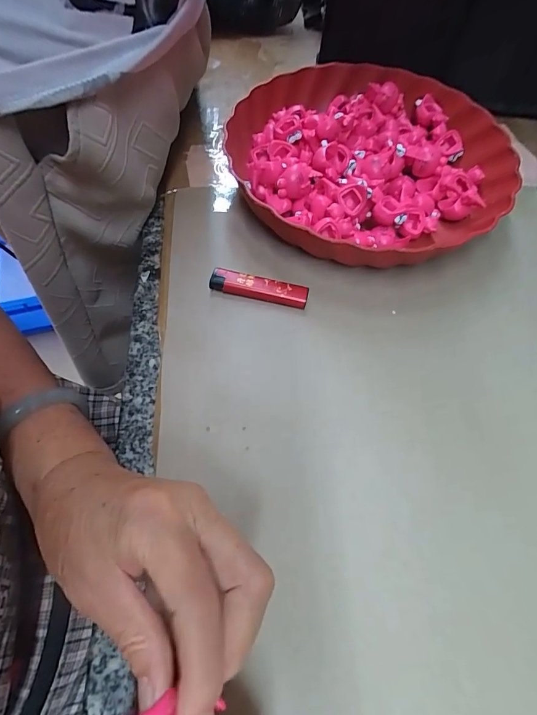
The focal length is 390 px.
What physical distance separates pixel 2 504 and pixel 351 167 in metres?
0.36

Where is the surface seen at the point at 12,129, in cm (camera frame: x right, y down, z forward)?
(-15.0, -13.3, 22.0)

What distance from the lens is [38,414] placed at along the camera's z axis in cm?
22.6

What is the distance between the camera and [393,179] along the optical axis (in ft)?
1.18

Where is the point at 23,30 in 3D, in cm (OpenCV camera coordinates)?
(-12.7, -16.9, 19.4)

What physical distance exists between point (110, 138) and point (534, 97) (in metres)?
0.47

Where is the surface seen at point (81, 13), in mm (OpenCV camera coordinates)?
(-101, -186, 205)

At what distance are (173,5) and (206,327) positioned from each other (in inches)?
8.88

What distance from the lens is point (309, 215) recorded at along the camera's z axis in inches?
12.50

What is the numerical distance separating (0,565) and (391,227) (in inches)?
13.53

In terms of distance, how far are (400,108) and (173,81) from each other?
0.24 metres

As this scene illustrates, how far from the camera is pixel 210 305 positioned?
30.7 cm

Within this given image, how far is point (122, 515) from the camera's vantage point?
16.2 centimetres

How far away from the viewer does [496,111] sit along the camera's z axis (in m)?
0.47

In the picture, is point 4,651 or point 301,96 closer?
point 4,651

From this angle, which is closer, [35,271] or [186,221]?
[35,271]

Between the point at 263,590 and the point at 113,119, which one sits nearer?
the point at 263,590

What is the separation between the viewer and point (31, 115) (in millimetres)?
215

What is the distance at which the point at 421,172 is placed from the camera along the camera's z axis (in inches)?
14.24

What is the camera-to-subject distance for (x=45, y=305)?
336 millimetres

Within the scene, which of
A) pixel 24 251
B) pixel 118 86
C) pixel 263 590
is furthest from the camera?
pixel 24 251

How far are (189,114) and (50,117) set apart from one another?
23.7 cm

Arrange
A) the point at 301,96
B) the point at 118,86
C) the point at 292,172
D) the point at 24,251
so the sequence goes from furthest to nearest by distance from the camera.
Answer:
the point at 301,96 → the point at 292,172 → the point at 24,251 → the point at 118,86
